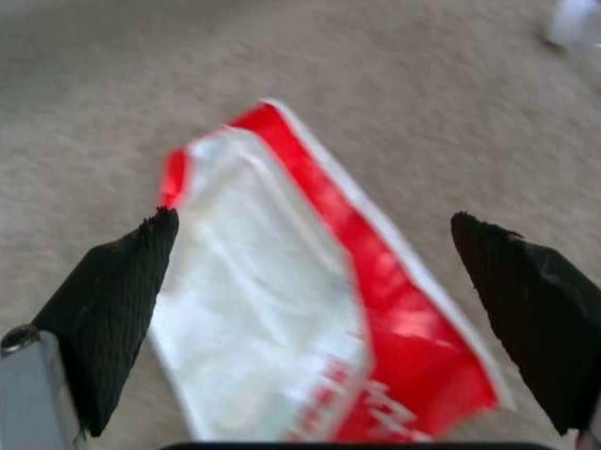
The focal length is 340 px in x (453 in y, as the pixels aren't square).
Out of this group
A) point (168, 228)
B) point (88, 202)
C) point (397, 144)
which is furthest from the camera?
point (397, 144)

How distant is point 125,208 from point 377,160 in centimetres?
14.7

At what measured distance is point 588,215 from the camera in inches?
8.19

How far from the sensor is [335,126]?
0.220m

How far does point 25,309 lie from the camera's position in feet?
0.492

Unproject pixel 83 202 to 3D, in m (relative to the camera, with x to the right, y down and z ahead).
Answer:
(-0.116, -0.009, 0.177)

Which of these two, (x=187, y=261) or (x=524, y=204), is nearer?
(x=187, y=261)

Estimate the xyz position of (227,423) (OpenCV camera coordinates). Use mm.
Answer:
(-25, 50, 114)

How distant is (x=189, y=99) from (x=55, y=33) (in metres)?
0.110

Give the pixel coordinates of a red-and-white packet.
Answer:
(289,306)

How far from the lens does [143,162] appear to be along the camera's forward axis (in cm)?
19.2

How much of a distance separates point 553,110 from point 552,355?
0.223 m

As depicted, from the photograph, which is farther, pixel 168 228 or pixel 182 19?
pixel 182 19

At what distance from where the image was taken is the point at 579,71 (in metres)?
0.270

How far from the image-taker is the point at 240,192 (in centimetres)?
13.8

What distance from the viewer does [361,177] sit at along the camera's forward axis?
0.204 m

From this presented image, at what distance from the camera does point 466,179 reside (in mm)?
211

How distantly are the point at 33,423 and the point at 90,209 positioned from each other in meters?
0.140
